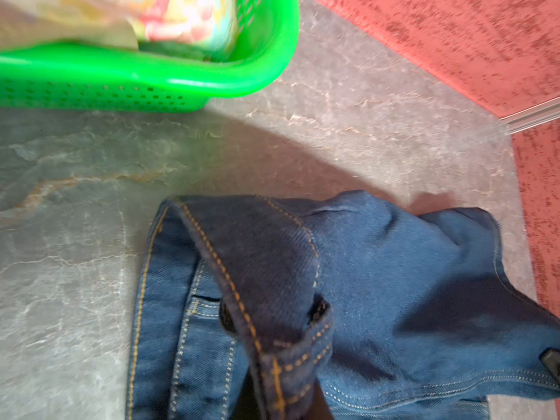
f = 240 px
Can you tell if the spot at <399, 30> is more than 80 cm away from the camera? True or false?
false

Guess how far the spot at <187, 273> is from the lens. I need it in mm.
around 176 mm

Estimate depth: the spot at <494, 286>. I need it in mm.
around 292 mm

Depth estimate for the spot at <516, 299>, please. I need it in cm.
around 27.7 cm

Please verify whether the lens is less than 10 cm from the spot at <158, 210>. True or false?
false

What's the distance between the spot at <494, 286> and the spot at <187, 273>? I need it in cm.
around 35.6 cm

